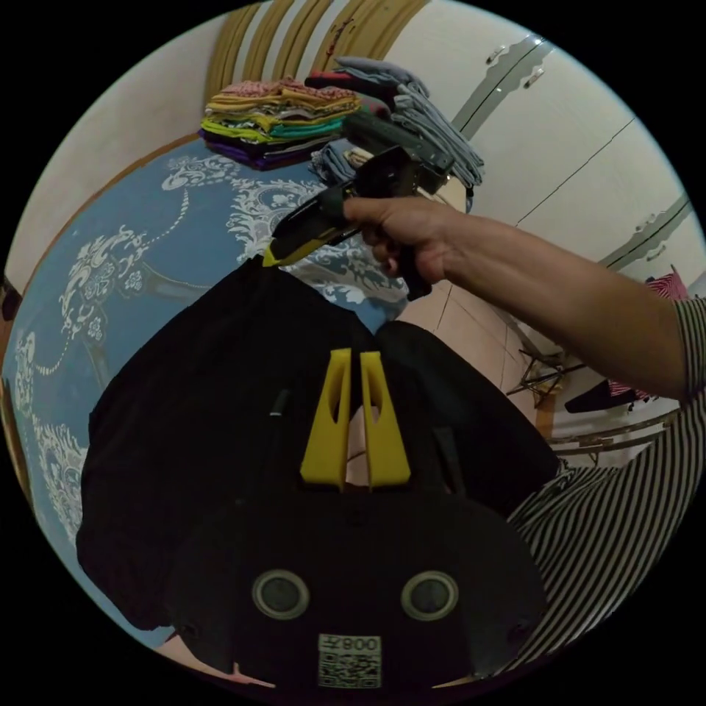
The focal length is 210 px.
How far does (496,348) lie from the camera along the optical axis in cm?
162.4

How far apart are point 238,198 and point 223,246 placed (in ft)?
0.62

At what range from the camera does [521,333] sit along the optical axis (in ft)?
5.71

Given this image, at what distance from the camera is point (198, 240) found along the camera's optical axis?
320 mm

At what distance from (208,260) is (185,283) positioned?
0.233 feet

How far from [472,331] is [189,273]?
1794 mm

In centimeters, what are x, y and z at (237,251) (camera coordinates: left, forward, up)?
(25.5, 36.0, 23.3)

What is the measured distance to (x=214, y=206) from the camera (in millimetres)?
350

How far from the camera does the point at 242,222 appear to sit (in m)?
0.38

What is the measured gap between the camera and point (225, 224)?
1.185 ft

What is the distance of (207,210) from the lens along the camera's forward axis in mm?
339

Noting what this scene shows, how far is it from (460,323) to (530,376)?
112.1cm

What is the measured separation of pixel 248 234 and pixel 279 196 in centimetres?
17.5

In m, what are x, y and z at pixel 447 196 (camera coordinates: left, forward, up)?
(-0.284, 0.490, 0.516)

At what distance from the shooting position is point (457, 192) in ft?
1.77

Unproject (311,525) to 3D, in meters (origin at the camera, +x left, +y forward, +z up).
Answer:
(0.013, 0.045, -0.045)

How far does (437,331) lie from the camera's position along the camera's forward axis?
1.40m
